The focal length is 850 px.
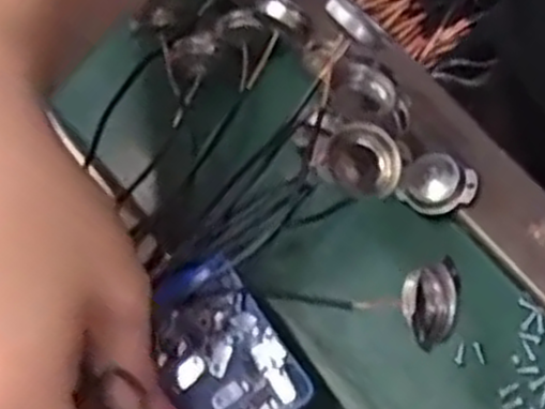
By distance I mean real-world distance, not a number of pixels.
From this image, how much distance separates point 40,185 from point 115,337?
0.053 metres

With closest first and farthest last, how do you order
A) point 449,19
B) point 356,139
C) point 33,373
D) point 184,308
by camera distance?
point 33,373 < point 356,139 < point 184,308 < point 449,19

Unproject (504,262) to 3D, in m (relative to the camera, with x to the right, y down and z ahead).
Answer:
(0.098, 0.024, 0.351)

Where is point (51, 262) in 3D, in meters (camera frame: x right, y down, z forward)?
(-0.063, 0.018, 0.271)

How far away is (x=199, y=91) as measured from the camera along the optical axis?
1.304 feet

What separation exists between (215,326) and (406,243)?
0.090 meters

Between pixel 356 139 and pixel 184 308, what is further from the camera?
pixel 184 308

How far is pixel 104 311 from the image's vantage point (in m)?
0.284

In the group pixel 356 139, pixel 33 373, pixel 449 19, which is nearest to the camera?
pixel 33 373

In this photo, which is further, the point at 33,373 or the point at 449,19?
the point at 449,19

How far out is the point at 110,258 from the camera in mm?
284

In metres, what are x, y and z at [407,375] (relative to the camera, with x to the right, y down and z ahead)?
(0.055, 0.071, 0.345)

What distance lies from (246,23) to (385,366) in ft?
0.551

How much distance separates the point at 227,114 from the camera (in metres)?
0.402

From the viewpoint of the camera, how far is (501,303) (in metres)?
0.351

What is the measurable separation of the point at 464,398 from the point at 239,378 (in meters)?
0.090

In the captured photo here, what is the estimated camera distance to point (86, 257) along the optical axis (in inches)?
10.97

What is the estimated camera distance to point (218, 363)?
1.117ft

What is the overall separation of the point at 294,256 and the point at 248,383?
0.220ft

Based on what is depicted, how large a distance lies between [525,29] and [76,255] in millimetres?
222

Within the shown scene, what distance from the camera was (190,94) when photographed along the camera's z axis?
0.394 m

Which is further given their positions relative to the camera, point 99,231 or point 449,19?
point 449,19

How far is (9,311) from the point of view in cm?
26.3
